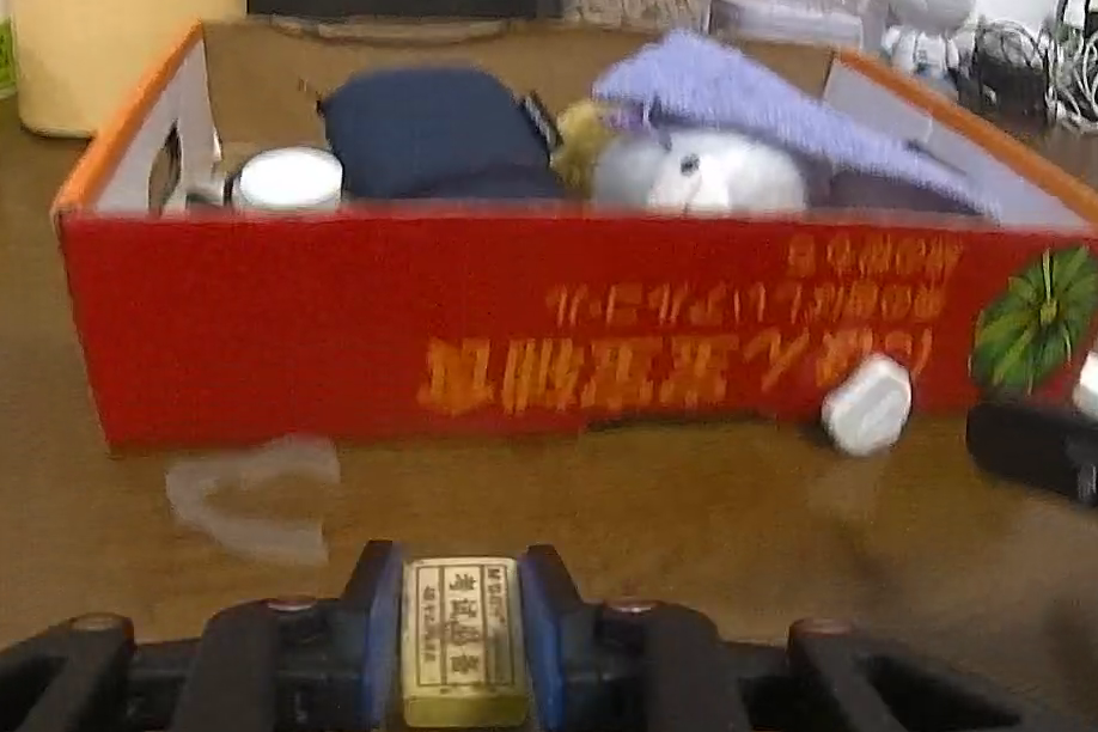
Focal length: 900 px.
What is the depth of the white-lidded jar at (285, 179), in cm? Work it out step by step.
True size ≈ 3.1 cm
Opposite edges: (235, 179), (341, 179)
Size in pixels = 341 - 235 = 106 px
Depth = focal length * true size / size in pixels = 900 * 3.1 / 106 = 26.3 cm
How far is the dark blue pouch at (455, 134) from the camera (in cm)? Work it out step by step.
True size ≈ 7.9 cm
Opposite edges: (324, 134), (556, 134)
Size in pixels = 556 - 324 = 232 px
Depth = focal length * true size / size in pixels = 900 * 7.9 / 232 = 30.6 cm
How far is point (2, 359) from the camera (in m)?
0.264
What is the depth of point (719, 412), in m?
0.258
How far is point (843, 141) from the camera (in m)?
0.247
